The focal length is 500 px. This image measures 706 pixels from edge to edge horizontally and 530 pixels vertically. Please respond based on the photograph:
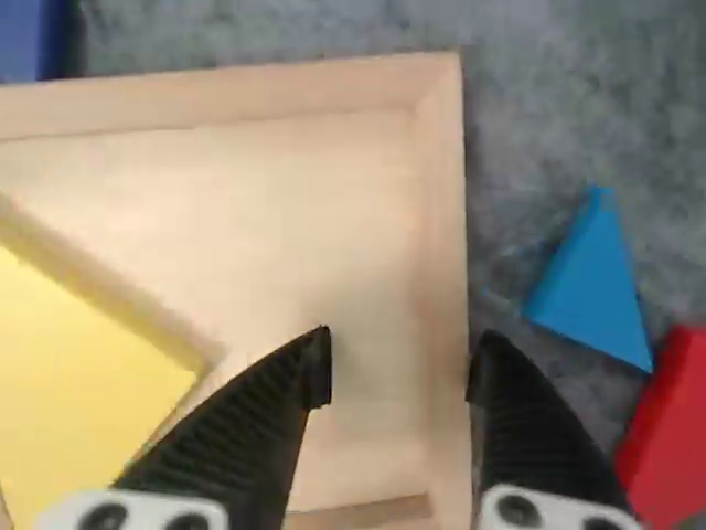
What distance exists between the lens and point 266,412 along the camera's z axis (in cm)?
9.7

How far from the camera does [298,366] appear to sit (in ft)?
0.363

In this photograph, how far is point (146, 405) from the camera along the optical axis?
12.7cm

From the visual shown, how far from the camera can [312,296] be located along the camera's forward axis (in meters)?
0.129

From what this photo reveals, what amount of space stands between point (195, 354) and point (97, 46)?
0.248ft

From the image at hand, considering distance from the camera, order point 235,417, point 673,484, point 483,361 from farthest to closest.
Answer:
1. point 673,484
2. point 483,361
3. point 235,417

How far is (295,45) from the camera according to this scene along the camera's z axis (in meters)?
0.111

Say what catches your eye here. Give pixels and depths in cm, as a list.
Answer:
- tray [276,221]: 12.4 cm
- blue triangle [591,281]: 12.1 cm

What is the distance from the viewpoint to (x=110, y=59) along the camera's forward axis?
0.111 m

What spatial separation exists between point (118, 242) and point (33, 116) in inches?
1.31

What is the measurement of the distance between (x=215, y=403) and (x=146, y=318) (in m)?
0.043

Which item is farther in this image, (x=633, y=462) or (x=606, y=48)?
(x=633, y=462)

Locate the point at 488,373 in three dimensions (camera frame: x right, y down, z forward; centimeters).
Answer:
(3.1, 2.5, 11.0)

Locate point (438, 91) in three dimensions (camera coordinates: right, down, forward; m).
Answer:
(0.020, -0.037, 0.112)

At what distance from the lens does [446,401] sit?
0.433ft

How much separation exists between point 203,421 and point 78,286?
54 mm

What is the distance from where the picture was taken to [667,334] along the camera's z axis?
13.1cm

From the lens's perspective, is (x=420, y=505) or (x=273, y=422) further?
(x=420, y=505)
